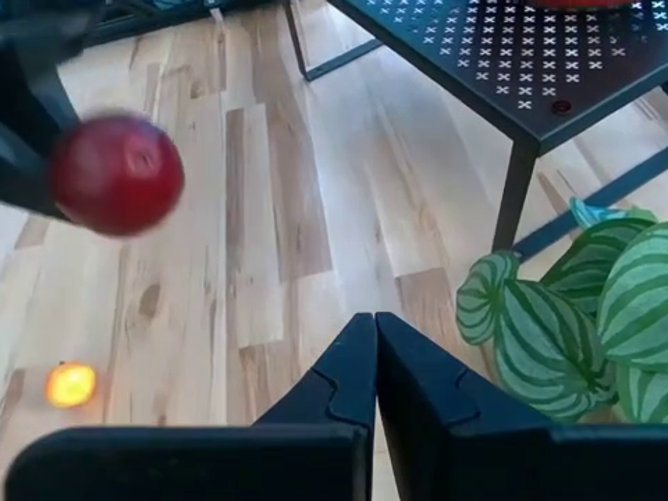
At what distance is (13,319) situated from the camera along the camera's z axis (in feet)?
1.262

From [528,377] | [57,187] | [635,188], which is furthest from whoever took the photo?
[635,188]

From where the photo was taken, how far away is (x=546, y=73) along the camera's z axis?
0.238 metres

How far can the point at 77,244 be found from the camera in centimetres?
42.3

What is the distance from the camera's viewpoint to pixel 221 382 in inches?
12.63

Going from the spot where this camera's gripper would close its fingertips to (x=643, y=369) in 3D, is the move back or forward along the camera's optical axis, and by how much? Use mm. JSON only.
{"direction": "forward", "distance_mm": 65}

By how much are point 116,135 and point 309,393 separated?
0.456 ft

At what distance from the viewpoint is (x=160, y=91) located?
21.39 inches

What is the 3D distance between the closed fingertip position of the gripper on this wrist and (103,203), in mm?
115

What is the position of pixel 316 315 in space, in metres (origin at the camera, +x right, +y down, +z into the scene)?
(-0.013, 0.048, 0.338)

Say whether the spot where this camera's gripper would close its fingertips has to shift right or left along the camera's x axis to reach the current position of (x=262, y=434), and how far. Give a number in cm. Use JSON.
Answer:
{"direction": "left", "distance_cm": 1.7}

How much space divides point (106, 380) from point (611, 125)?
0.463m

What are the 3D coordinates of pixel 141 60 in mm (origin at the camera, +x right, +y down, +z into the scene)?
(-254, -250, 595)

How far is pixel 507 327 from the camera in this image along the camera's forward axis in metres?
0.230

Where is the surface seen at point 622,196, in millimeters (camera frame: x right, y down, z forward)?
(224, -42, 347)

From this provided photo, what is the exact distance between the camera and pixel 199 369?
0.329 metres

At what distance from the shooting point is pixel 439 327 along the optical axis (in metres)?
0.315

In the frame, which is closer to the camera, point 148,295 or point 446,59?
point 446,59

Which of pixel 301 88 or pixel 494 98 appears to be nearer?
pixel 494 98

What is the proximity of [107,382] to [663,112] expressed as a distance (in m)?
0.507

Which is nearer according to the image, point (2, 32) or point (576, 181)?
point (2, 32)

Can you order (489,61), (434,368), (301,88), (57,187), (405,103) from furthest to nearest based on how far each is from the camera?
(301,88) → (405,103) → (489,61) → (57,187) → (434,368)

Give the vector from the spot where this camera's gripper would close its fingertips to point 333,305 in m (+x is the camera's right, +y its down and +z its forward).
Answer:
(-0.012, 0.023, 0.231)

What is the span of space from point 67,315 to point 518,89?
37.6 cm

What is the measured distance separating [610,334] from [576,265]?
55mm

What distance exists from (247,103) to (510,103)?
33.8 cm

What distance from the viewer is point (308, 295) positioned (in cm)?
34.8
